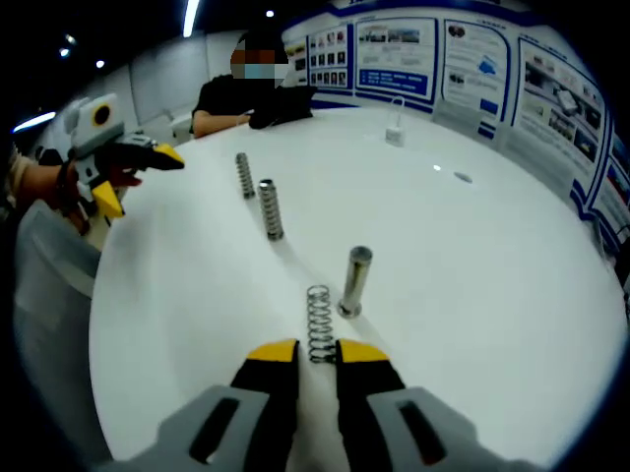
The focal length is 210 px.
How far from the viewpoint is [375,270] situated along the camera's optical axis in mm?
162

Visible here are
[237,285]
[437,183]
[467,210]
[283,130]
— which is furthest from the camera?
[283,130]

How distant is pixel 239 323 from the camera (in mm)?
131

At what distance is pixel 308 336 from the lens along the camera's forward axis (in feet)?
0.408

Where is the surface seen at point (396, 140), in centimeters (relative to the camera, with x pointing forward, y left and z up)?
(37.4, -16.4, 21.6)

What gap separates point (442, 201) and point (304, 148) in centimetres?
26.4

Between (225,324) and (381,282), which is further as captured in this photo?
(381,282)

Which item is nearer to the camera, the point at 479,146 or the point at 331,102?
the point at 479,146

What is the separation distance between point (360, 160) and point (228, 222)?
0.764ft

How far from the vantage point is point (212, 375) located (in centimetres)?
10.1

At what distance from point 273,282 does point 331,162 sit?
0.233 meters

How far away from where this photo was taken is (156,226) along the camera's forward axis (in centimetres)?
21.3

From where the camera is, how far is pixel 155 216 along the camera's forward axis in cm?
23.0

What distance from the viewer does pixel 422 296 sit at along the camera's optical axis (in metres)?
0.142

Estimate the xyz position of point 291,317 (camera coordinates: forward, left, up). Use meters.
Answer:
(0.135, 0.018, -0.051)

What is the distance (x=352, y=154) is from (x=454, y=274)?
0.272 metres

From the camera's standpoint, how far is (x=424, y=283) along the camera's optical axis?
15.0cm

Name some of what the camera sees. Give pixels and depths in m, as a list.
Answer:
- spring [317, 319]: 0.133 m
- bare pin [354, 280]: 0.106 m
